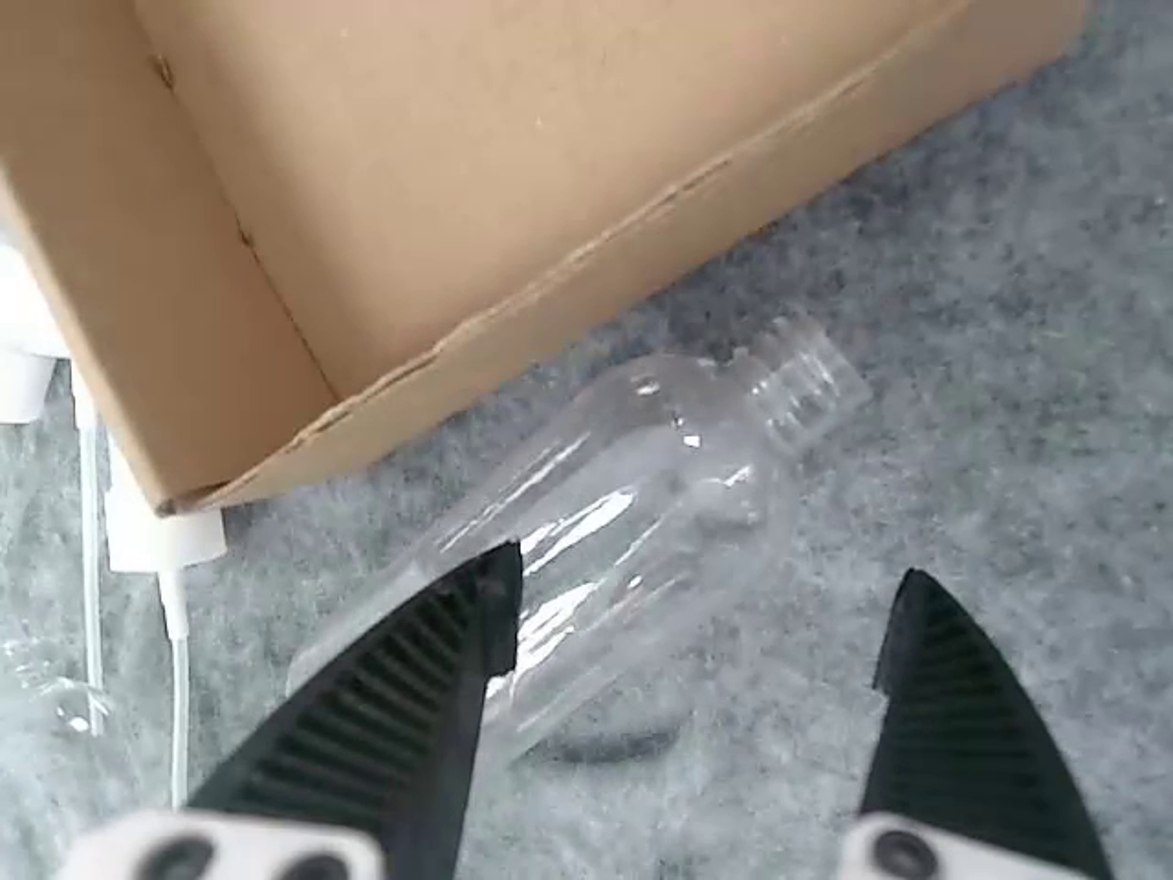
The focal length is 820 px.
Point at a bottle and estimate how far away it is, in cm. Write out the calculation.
Pixel: (646, 505)
Endpoints: (511, 458), (675, 644)
Size in pixels = sqrt((675 - 511)^2 + (644 - 458)^2) = 248 px
True size: about 4.8 cm
Distance from the camera = focal length * true size / size in pixels = 820 * 4.8 / 248 = 15.9 cm
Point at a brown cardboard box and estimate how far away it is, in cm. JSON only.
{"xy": [306, 220], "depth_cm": 17.4}
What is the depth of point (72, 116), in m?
0.159
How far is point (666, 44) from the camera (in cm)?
14.8
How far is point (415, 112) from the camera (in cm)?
16.4
